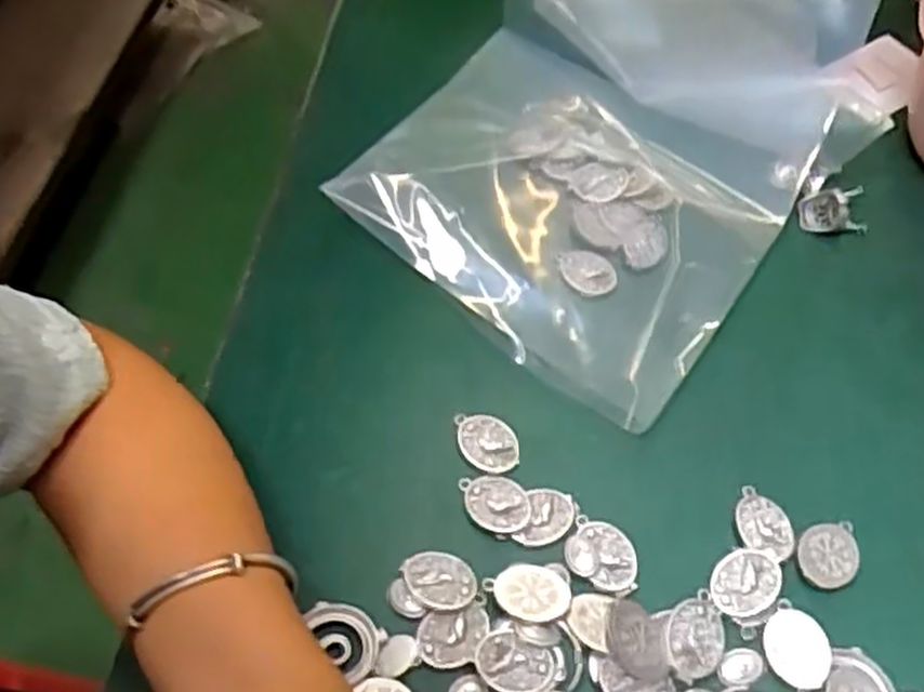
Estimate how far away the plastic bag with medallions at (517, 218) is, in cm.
46.9
